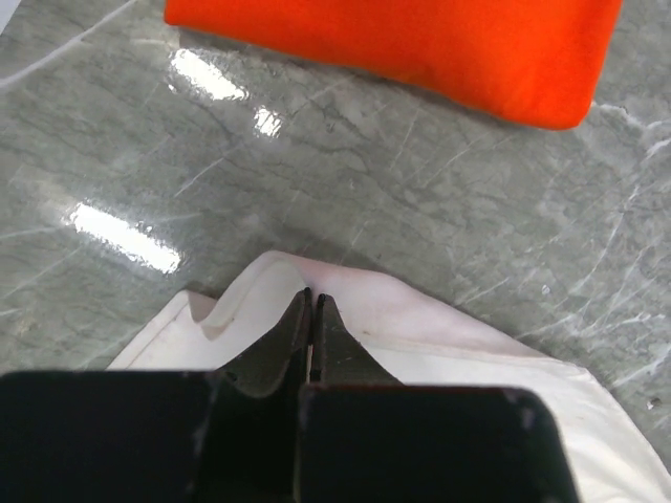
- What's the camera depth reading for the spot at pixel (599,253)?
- Looks like 11.2 inches.
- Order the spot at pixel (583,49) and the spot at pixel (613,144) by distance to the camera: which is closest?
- The spot at pixel (583,49), I think.
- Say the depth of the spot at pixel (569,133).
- About 9.9 inches.
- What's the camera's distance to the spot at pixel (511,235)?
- 10.3 inches or so.
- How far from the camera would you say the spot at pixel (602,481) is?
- Its depth is about 12.3 inches.
